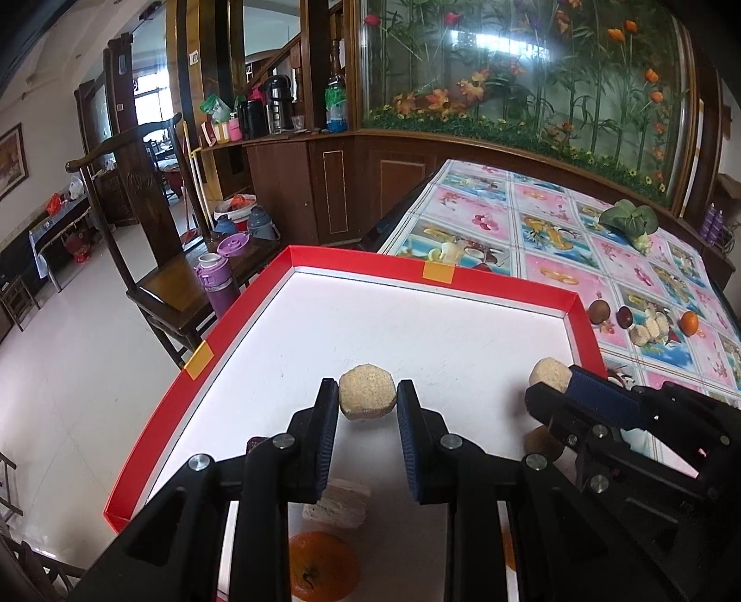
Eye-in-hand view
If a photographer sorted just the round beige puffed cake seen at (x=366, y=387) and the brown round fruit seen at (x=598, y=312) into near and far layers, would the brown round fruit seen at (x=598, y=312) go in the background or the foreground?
The background.
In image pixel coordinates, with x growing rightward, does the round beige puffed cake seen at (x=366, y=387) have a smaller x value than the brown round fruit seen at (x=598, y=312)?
Yes.
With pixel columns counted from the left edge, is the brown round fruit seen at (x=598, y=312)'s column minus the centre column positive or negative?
Positive.
